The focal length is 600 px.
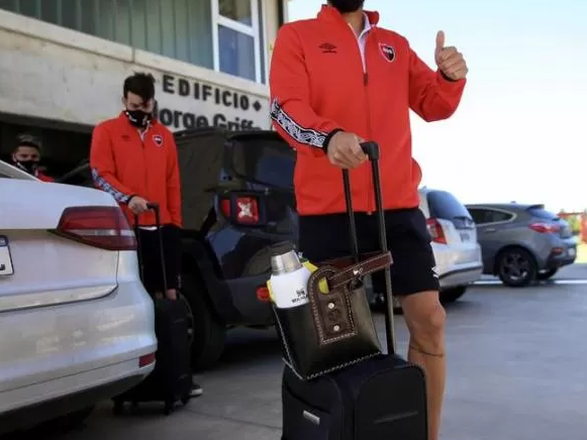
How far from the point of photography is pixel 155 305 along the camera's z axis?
127 inches

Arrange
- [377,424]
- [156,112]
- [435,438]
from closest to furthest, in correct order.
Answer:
[377,424], [435,438], [156,112]

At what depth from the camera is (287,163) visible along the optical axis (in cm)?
403

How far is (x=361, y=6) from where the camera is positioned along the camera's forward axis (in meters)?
1.95

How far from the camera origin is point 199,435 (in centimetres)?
283

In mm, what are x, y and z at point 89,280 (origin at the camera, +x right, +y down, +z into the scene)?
(-748, 223, 2289)

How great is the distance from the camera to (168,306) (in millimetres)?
3210

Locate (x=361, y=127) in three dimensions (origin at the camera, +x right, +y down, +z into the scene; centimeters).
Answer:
(22, -29, 190)

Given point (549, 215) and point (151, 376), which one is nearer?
point (151, 376)

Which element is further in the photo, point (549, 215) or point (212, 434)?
point (549, 215)

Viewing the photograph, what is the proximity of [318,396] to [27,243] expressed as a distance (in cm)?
122

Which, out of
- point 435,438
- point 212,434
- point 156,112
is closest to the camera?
point 435,438

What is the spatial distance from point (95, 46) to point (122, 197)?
4.81 m

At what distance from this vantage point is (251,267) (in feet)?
12.3

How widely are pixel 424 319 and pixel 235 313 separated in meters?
2.00

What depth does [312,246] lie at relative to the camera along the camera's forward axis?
6.21ft

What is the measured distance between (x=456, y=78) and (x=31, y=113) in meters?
6.16

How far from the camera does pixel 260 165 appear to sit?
3.94 m

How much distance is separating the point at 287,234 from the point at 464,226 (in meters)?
3.38

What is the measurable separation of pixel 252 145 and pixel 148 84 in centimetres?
73

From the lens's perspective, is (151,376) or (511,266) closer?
(151,376)

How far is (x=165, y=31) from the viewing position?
28.9 feet

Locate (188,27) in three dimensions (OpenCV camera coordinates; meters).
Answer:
(-1.56, -2.89, 9.20)
